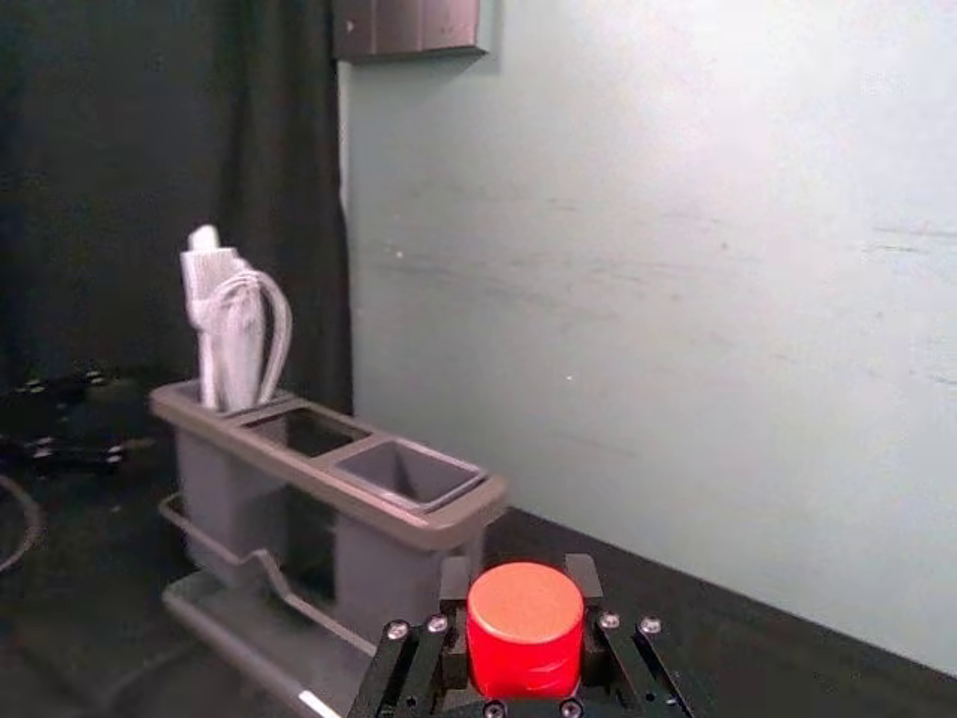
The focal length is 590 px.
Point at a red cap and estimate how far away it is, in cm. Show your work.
Position in the image: (524, 636)
Endpoints: (467, 631), (585, 631)
Apparent size = 585 - 467 = 118 px
True size ≈ 2.4 cm
Distance from the camera = focal length × true size / apparent size = 590 × 2.4 / 118 = 12.0 cm
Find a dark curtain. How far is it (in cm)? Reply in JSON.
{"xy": [151, 135], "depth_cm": 78.6}
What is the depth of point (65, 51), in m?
0.70
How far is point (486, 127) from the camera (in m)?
0.81
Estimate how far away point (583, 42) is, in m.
0.71
